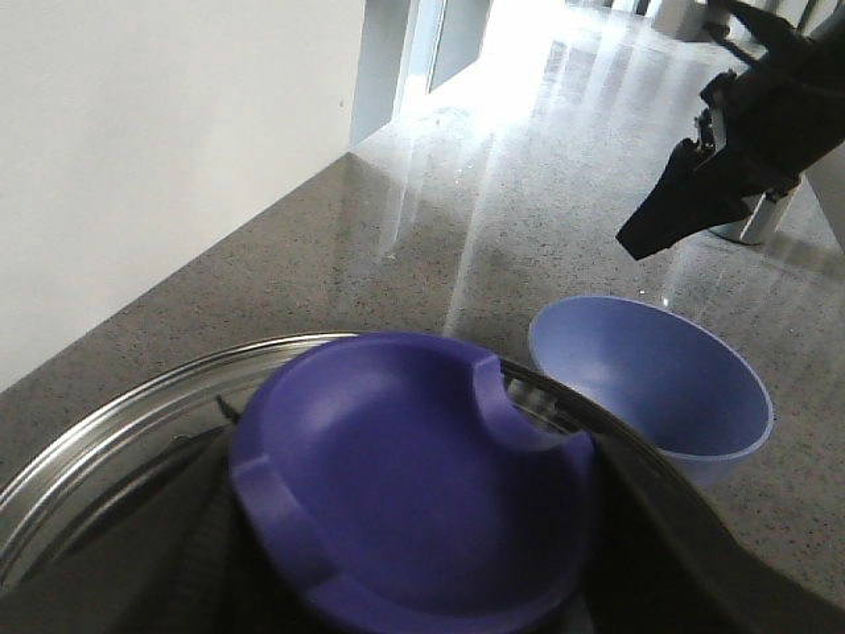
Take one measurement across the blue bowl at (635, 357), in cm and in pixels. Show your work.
Real size ≈ 15.8 cm
Opposite edges: (557, 301), (758, 448)
Size in pixels = √((758 - 557)² + (448 - 301)²) = 249 px
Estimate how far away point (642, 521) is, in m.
0.097
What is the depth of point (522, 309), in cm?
55.2
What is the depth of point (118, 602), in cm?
7.3
